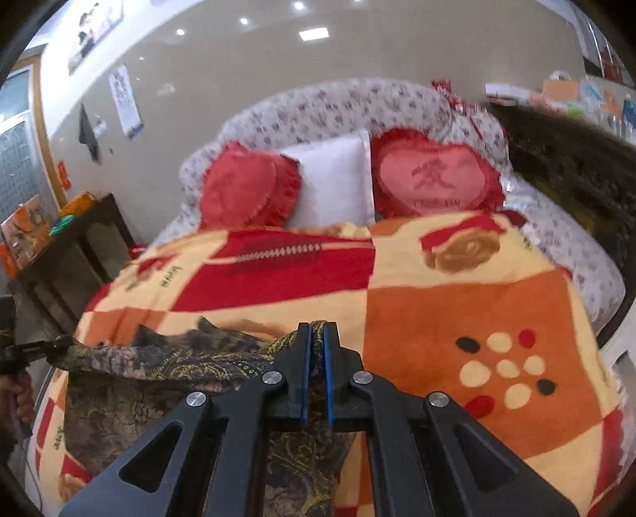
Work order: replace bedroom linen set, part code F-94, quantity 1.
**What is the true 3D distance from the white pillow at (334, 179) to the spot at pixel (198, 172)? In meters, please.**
0.569 metres

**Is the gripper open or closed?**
The gripper looks closed, with its two jaw tips nearly together.

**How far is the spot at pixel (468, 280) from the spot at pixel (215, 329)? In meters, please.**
0.335 metres

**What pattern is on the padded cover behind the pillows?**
Small flowers on white

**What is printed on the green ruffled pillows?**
The ruffled pillows are red, not green; one has a heart design

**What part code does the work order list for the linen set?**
F-94

